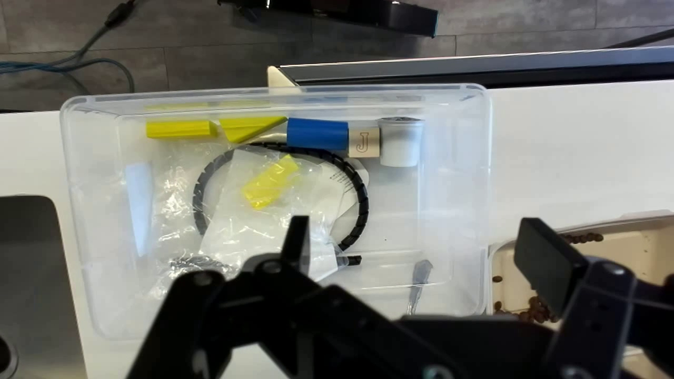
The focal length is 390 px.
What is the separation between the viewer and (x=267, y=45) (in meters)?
1.270

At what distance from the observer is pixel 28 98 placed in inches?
49.42

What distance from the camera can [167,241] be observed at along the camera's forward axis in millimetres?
409

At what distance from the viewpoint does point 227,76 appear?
50.09 inches

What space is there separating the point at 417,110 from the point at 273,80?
16.9 centimetres

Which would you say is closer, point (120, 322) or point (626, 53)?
point (120, 322)

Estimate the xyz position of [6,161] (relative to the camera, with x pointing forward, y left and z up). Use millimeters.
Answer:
(412, 355, 31)

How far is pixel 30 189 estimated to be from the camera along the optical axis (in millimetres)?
417

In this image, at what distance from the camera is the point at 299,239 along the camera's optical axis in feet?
0.440

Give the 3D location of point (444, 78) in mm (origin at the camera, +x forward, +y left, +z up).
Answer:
(494, -134, 145)

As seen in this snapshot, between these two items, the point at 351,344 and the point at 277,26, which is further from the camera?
the point at 277,26

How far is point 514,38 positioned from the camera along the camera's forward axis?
1268 millimetres

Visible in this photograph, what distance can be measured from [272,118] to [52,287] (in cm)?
31.6

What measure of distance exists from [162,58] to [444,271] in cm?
119.3

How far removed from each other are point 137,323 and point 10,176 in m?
0.218

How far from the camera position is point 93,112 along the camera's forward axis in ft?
1.056

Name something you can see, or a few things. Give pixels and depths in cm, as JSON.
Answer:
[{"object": "black coil", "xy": [360, 205], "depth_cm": 41.8}, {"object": "white container", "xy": [400, 150], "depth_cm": 39.9}, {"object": "blue block", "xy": [317, 133], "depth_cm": 39.0}]
